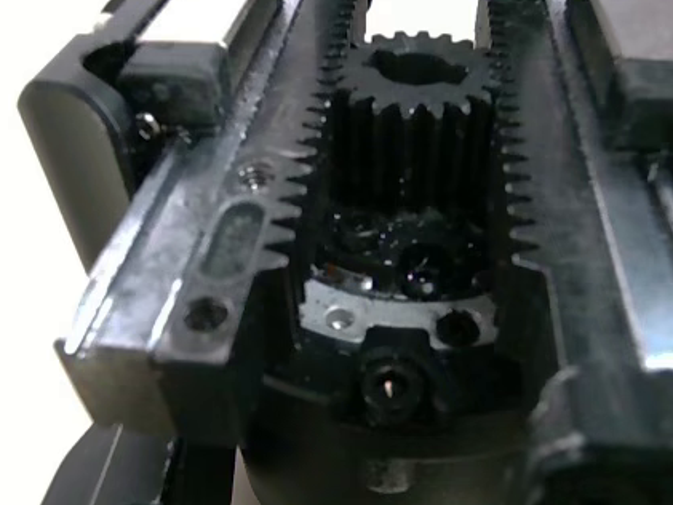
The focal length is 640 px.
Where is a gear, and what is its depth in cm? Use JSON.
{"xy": [413, 99], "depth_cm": 6.2}
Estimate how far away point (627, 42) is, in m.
0.056
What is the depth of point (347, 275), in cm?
6.4
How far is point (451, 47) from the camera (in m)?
0.067
